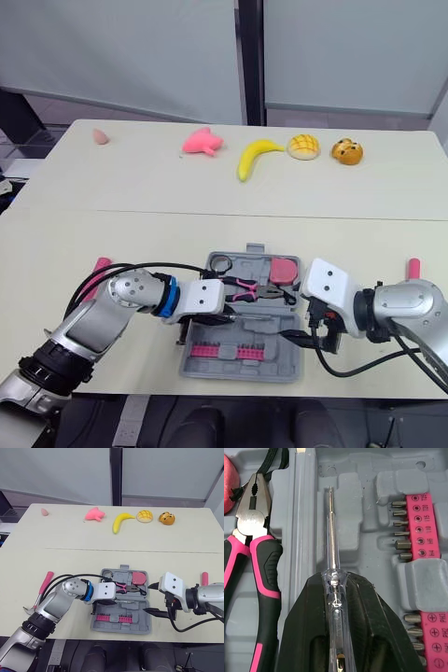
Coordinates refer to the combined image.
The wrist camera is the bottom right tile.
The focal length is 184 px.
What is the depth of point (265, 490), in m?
0.141
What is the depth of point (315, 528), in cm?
12.4
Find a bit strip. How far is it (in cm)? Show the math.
Location: (430, 552)
Edge pixels: (408, 527), (436, 525)
Size in the image = sqrt((436 - 408)^2 + (527 - 525)^2) = 28 px
Actual size ≈ 1.7 cm
Depth = focal length * actual size / size in the image = 184 * 1.7 / 28 = 11.2 cm
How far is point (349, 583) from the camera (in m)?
0.086
